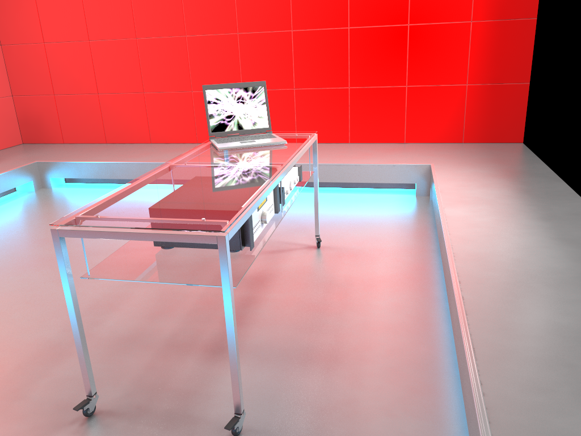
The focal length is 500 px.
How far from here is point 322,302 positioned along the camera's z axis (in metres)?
2.38

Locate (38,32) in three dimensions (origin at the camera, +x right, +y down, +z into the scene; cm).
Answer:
(-247, -182, 493)

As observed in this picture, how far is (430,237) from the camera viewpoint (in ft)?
10.1

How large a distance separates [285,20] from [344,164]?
1484 mm

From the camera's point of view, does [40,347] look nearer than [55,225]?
No

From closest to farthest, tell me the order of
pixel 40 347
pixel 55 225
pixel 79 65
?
1. pixel 55 225
2. pixel 40 347
3. pixel 79 65

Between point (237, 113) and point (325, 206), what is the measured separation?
1305 millimetres

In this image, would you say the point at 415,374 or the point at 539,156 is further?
the point at 539,156

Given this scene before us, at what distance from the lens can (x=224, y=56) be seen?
15.2 feet

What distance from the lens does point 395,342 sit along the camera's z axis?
2.04m

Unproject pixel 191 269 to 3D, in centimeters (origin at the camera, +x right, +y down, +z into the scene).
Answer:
(-32, 17, 164)

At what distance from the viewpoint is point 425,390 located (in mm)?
1756

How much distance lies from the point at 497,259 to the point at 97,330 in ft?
5.81

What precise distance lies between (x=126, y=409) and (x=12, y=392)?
1.55 feet

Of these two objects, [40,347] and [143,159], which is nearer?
[40,347]

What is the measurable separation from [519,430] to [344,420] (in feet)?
1.89

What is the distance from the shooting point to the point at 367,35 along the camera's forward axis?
4.30 metres

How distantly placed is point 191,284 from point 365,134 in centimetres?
334

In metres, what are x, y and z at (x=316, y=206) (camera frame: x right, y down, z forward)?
(0.15, -0.06, 2.92)

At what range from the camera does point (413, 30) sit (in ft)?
13.8

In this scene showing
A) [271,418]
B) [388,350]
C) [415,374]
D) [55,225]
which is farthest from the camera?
[388,350]

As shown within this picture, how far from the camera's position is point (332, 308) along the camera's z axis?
91.3 inches

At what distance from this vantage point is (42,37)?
4942mm
